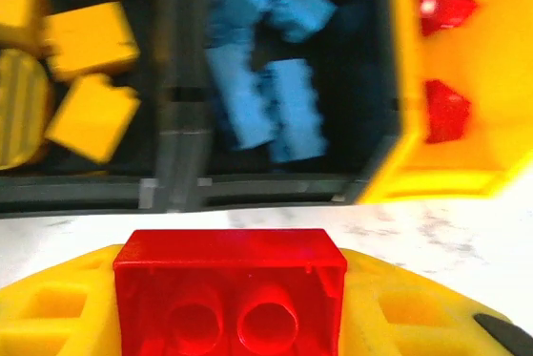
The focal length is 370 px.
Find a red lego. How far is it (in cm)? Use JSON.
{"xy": [230, 261], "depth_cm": 7.6}
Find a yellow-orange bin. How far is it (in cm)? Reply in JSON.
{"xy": [442, 177], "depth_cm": 24.9}
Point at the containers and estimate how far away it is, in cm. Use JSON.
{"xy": [178, 146], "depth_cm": 17.3}
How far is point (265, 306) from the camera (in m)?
0.077
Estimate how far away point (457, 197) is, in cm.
26.9
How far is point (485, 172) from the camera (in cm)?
25.9
